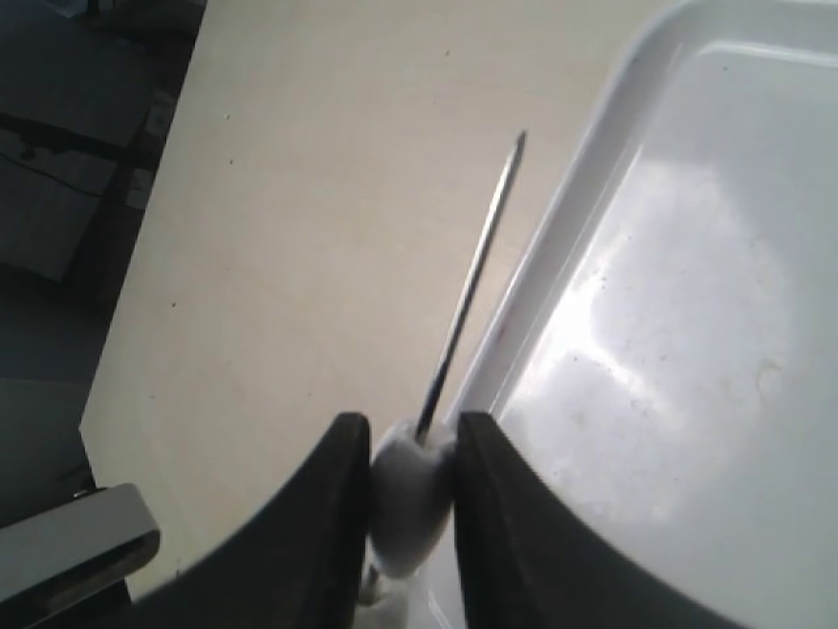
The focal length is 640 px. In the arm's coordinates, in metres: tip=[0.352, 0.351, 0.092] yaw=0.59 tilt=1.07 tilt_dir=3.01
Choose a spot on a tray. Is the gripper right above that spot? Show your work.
Tray: at (656, 366)
Where the gripper would land: (414, 458)
Error right in the picture ~ -0.015 m (measured parallel to the ground, though from here the point appears right of the landing spot)
Error up in the picture ~ 0.029 m
Picture right, in the arm's axes = (cos(yaw), sin(yaw)) = (cos(0.59), sin(0.59)) = (0.831, 0.556)
Picture up, in the arm's axes = (-sin(yaw), cos(yaw)) = (-0.556, 0.831)
Move = error right * picture right + error up * picture up = -0.015 * (0.831, 0.556) + 0.029 * (-0.556, 0.831) = (-0.029, 0.016) m
Target = tip + move = (0.352, 0.351) + (-0.029, 0.016) = (0.323, 0.367) m
Distance to move = sqrt((-0.029)**2 + 0.016**2) = 0.033 m
Lined up (within 0.02 m)? 0.033 >= 0.02, so no
